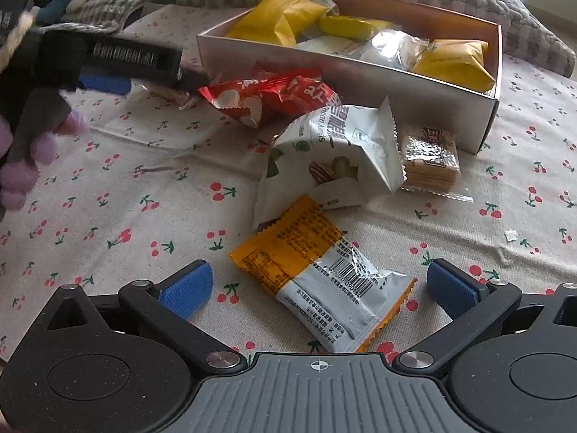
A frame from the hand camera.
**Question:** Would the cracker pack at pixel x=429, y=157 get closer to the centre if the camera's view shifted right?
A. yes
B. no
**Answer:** A. yes

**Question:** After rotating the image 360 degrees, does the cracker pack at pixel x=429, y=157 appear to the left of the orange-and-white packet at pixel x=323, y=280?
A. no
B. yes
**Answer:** A. no

